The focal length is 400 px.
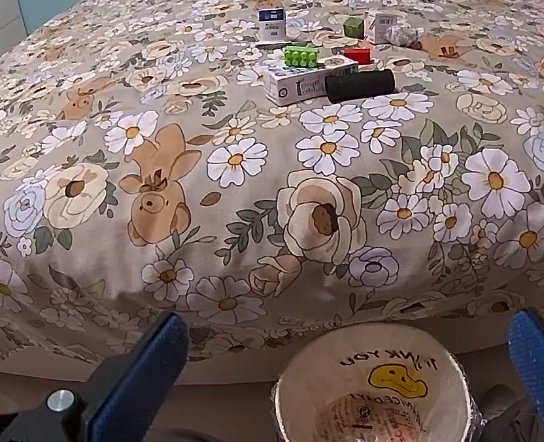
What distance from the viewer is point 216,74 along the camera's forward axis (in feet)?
1.920

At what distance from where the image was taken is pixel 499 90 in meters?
0.455

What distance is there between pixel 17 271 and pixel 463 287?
499mm

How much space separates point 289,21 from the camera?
0.759m

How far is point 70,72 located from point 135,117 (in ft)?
1.265

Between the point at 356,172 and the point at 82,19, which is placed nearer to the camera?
the point at 356,172

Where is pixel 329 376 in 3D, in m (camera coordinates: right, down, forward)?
(0.084, 0.248, 0.600)

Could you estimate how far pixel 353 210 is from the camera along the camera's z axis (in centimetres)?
37.4

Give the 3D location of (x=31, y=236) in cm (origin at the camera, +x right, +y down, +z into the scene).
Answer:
(-26.8, 1.9, 38.5)

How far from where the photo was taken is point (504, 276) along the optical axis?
0.394 m

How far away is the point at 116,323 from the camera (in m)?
0.429

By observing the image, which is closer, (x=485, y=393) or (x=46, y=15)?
(x=485, y=393)

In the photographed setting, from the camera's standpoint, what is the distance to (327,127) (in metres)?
0.429

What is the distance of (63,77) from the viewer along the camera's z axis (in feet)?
2.398

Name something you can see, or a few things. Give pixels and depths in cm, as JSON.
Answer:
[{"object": "green cube", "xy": [353, 25], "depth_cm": 65.3}, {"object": "bed", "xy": [162, 186], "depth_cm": 41.0}, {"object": "white carton", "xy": [306, 82], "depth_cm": 47.7}, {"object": "blue-white box", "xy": [272, 22], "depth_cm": 61.4}, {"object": "black roll", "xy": [359, 85], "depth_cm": 46.6}, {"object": "bag-lined bin", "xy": [376, 416], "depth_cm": 67.3}]

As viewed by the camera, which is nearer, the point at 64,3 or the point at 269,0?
the point at 269,0

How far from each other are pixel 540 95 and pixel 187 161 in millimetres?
464

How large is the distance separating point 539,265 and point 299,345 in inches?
13.23
